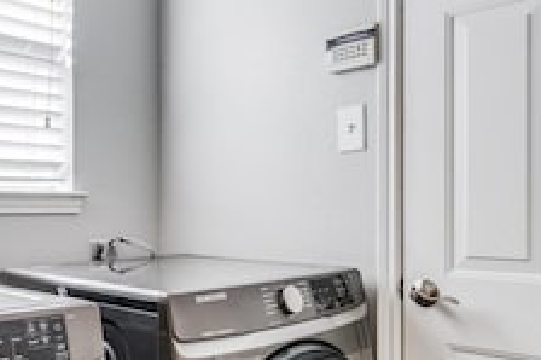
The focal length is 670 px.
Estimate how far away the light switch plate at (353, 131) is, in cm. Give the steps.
Endpoints: (351, 104), (352, 152)
Real size ≈ 13.4 cm
Apparent size = √((352 - 351)² + (152 - 104)²) = 48 px
Distance from the camera = focal length · real size / apparent size = 670 · 13.4 / 48 = 187.0 cm
